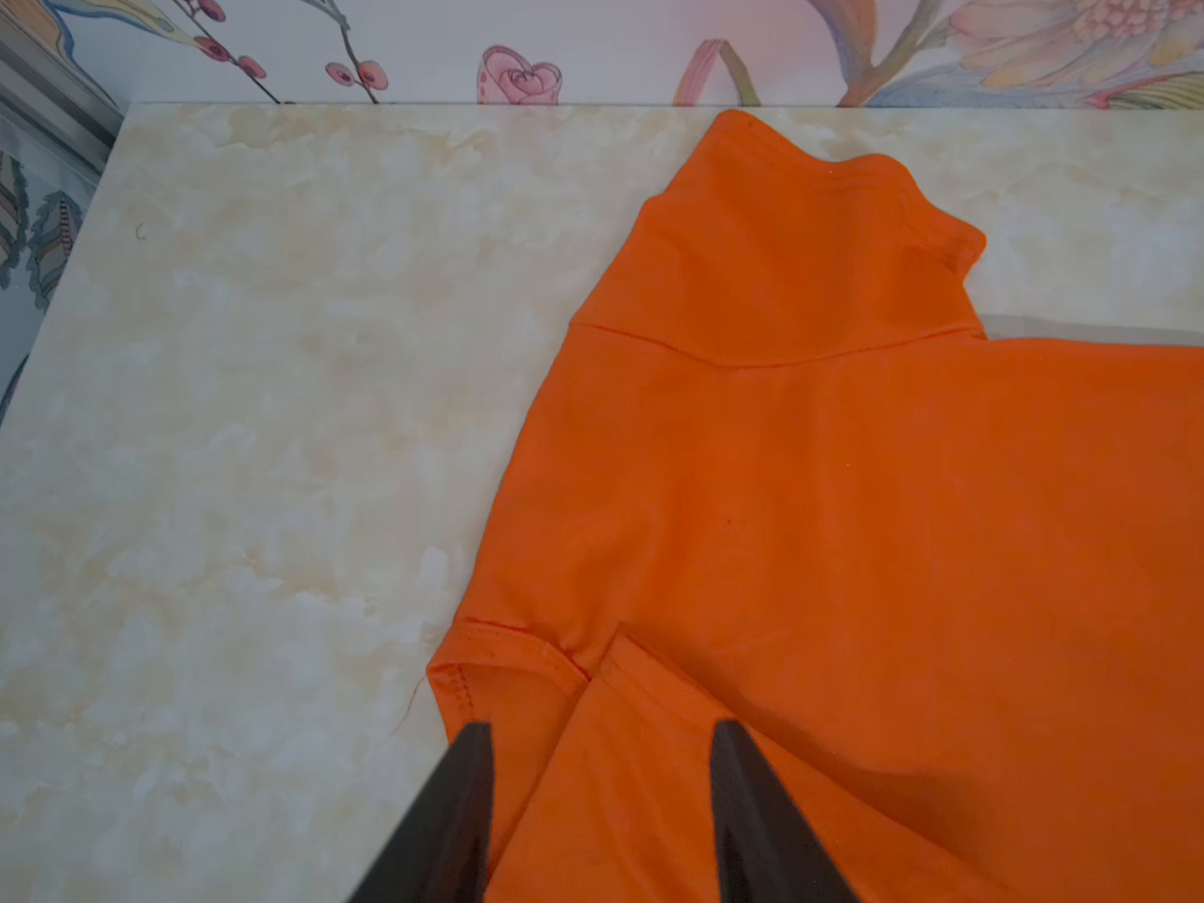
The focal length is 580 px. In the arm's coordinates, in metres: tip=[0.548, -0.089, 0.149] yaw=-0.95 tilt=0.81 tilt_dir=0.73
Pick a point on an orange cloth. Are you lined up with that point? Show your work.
Orange cloth: at (1043, 583)
Going straight down, the gripper lands at: (645, 691)
Gap right in the image ~ 0.150 m
Gap up in the image ~ 0.036 m
Image right, in the arm's axes = (cos(yaw), sin(yaw)) = (cos(-0.95), sin(-0.95)) = (0.582, -0.813)
Image up, in the arm's axes = (-sin(yaw), cos(yaw)) = (0.813, 0.582)
Move = gap right * image right + gap up * image up = 0.150 * (0.582, -0.813) + 0.036 * (0.813, 0.582) = (0.117, -0.101) m
Target = tip + move = (0.548, -0.089) + (0.117, -0.101) = (0.665, -0.190) m
Length of the move = sqrt(0.117**2 + (-0.101)**2) = 0.155 m
Lined up (within 0.02 m)? 0.155 >= 0.02, so no
